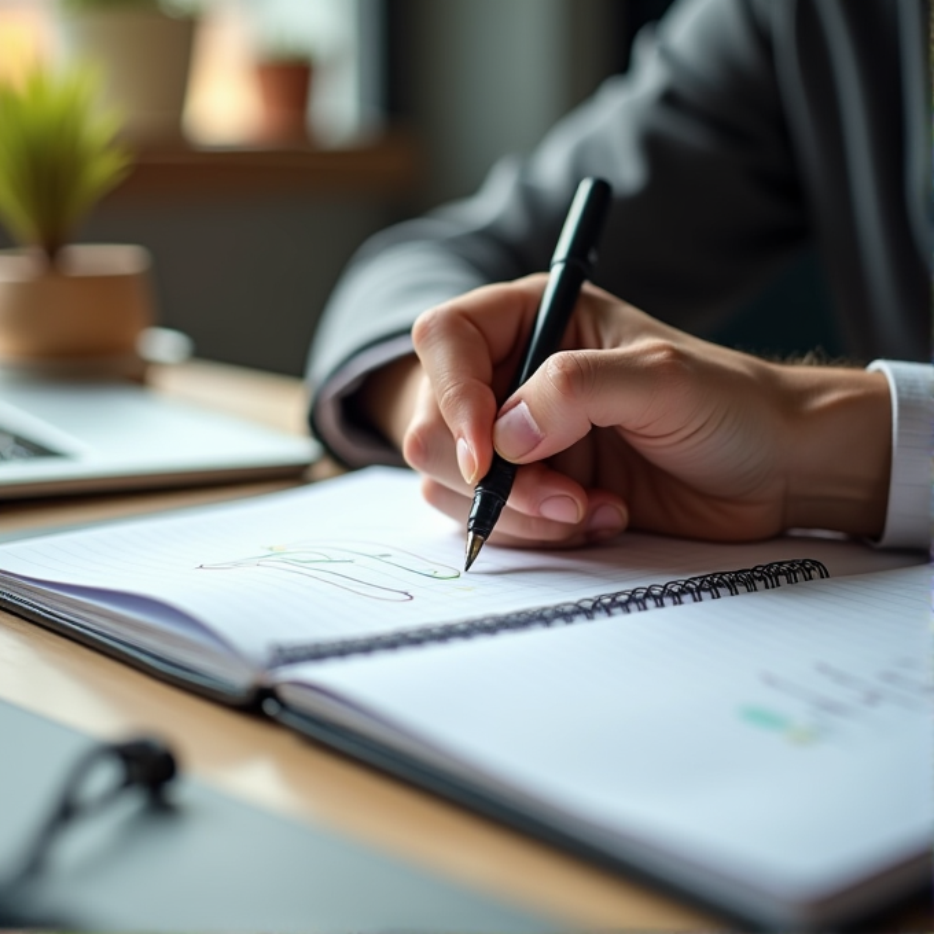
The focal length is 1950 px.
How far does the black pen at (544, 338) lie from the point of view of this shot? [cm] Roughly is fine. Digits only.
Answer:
67
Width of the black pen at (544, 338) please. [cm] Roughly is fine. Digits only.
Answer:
1
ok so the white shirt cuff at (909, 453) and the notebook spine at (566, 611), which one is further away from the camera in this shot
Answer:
white shirt cuff
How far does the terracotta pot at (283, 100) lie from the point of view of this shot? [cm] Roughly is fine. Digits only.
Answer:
169
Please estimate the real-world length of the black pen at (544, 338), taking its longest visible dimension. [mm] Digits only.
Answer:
146
